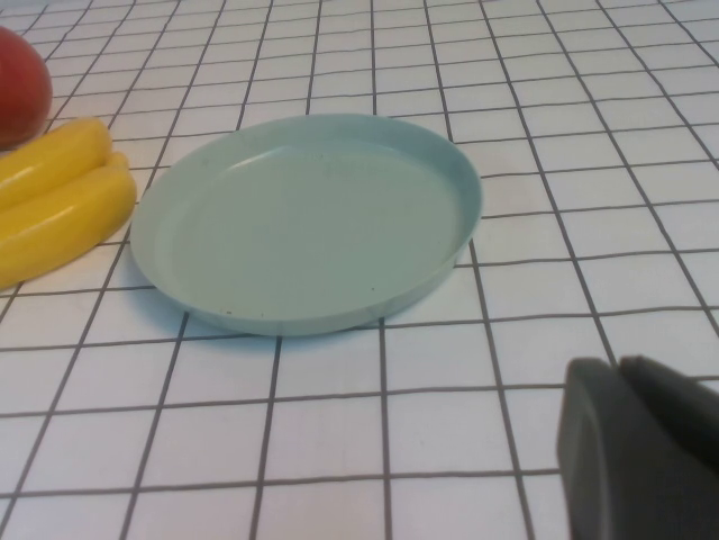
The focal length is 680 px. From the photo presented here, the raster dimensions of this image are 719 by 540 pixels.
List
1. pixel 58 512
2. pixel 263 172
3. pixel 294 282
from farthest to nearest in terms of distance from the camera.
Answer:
pixel 263 172 → pixel 294 282 → pixel 58 512

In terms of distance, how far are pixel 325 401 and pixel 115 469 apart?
0.290 feet

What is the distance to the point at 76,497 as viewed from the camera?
0.877 feet

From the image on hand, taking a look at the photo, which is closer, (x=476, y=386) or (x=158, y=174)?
(x=476, y=386)

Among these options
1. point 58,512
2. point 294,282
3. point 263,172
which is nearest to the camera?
point 58,512

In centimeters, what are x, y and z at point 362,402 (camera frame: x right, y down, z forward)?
(0.2, 5.0, 28.9)

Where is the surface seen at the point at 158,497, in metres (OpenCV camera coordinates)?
(-0.076, 0.082, 0.264)

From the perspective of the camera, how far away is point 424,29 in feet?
1.973

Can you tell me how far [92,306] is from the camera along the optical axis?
1.161ft

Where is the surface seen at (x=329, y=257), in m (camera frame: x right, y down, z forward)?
(-0.015, -0.015, 0.361)

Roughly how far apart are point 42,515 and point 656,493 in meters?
0.251

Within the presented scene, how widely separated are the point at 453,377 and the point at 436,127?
0.227 metres

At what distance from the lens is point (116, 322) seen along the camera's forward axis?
34.3cm

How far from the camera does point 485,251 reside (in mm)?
360

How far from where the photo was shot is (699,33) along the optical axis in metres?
0.539

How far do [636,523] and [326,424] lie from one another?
0.724 ft

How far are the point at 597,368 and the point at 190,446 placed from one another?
0.685 feet

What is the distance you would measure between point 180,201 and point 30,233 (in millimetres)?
85

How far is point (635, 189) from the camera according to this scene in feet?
1.275

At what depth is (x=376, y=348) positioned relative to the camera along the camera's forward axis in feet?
1.025

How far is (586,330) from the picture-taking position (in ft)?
1.015

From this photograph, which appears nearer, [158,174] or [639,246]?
[639,246]

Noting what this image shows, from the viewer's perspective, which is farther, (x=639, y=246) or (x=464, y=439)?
(x=639, y=246)
